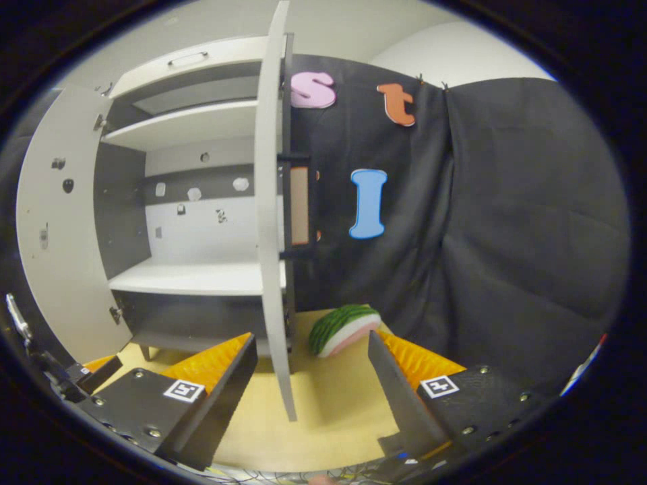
**What's the camera's distance to point (264, 221)?**
13.6 cm

**camera to the table at (322, 411) distance pls**
41.7 cm

**I'd like the distance from the camera to the toy watermelon slice at (342, 330).**
60.6 cm

**What's the camera's distance to point (244, 95)?**
38.3 cm

**Work out how far the toy watermelon slice at (342, 330) is from the table at (322, 411).**
29.6 cm

**distance from point (341, 386) to point (335, 219)?**
64.4 cm

